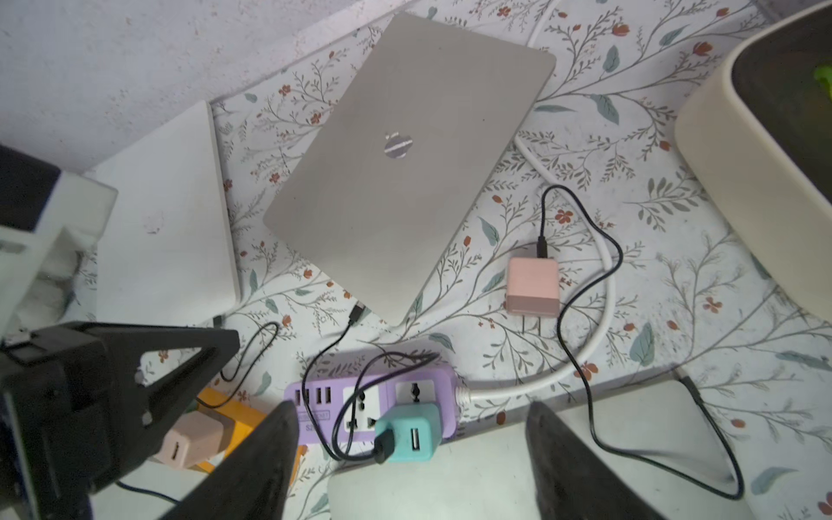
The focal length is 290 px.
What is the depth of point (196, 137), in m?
0.415
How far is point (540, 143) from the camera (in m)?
0.300
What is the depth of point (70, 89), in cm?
40.6
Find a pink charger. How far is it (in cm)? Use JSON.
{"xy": [533, 287], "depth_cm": 24.5}
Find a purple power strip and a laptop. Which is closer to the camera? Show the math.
Purple power strip: pixel (327, 391), depth ≈ 26.8 cm
Laptop: pixel (374, 201), depth ≈ 31.6 cm
Compare the depths: 26.8 < 31.6
Answer: purple power strip
